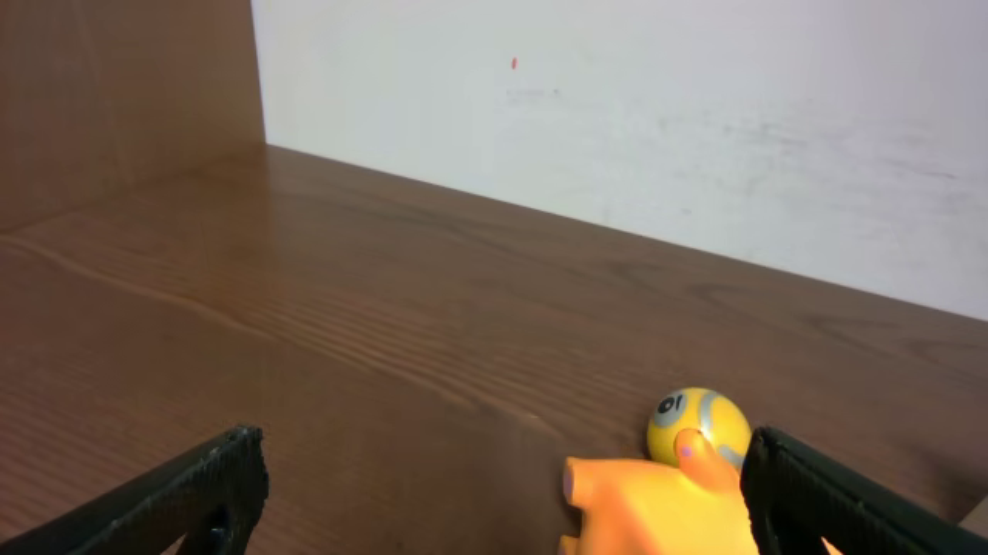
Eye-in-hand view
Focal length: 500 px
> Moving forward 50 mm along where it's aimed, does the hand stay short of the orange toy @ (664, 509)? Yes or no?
yes
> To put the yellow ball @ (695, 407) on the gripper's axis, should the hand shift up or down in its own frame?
You'd move down.
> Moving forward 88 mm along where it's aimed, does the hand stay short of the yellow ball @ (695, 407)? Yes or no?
yes
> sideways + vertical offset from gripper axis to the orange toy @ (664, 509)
Shift 7.2 cm to the right and 11.0 cm down.
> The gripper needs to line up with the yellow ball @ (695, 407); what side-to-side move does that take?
Best guess: 11.2 cm to the right.
